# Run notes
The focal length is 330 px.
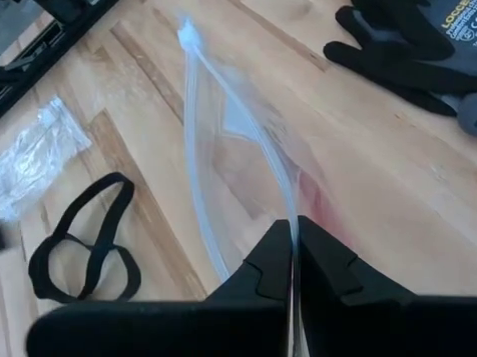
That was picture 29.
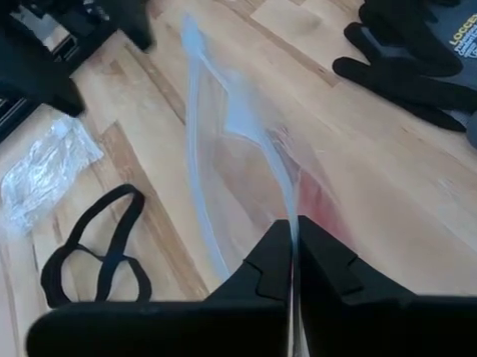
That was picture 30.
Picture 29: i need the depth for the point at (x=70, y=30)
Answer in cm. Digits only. 54.2
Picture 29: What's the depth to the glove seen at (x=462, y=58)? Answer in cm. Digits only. 23.6
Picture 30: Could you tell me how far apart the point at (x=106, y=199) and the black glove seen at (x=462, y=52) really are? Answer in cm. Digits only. 38.4
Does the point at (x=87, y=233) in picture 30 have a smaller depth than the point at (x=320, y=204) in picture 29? no
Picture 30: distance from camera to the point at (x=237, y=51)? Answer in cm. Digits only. 39.6
